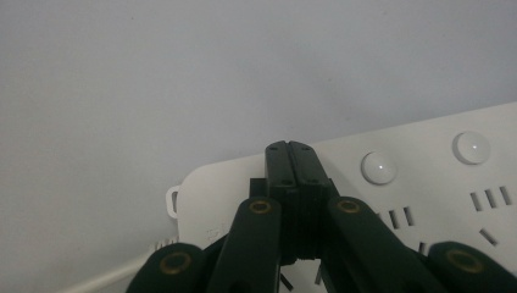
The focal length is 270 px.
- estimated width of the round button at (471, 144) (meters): 0.016
